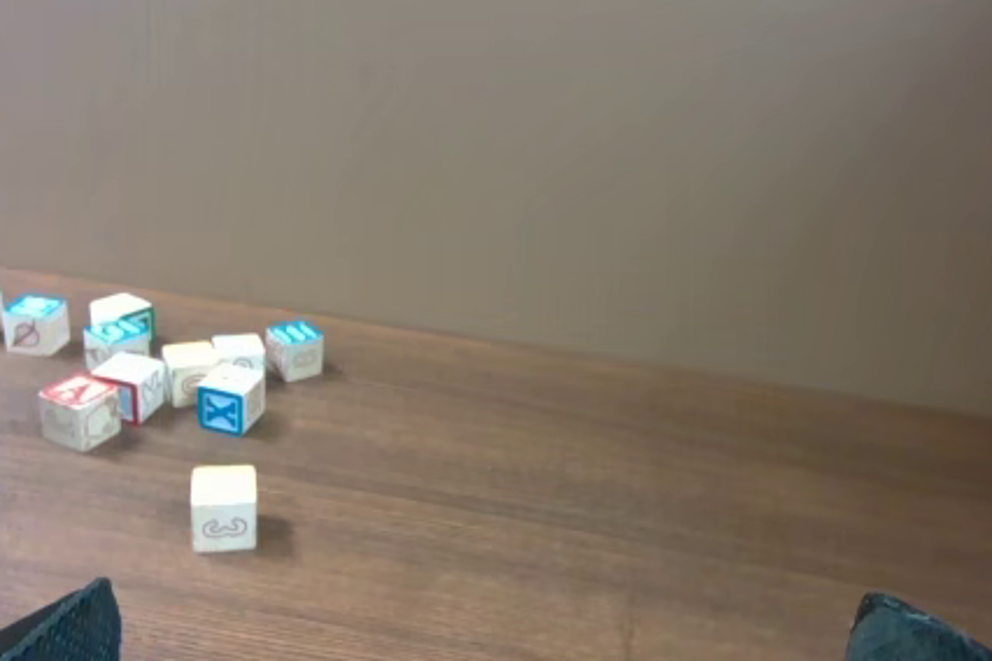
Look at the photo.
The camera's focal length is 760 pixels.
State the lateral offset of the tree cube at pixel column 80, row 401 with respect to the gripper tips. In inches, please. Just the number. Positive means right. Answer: -8.9
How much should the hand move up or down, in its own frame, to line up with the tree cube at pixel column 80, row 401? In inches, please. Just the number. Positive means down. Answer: 5.0
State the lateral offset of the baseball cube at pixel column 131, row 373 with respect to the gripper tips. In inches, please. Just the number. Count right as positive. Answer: -8.4
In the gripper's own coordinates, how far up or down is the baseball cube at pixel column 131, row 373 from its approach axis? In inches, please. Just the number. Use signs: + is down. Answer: 5.0
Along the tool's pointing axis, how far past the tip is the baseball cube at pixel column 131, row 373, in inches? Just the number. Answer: 13.0
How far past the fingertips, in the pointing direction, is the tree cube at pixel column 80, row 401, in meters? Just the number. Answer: 0.296
